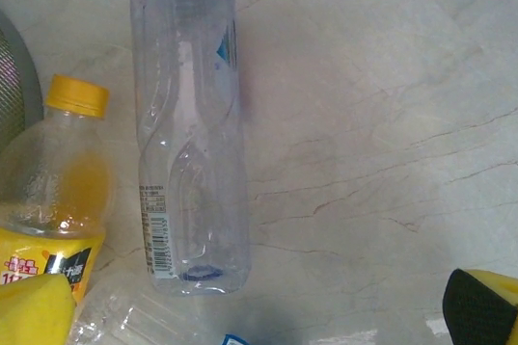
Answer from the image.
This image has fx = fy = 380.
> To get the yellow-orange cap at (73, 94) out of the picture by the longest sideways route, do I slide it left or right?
right
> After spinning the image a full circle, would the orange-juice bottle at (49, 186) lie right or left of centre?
left
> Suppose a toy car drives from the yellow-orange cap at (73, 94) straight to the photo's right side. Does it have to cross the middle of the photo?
yes
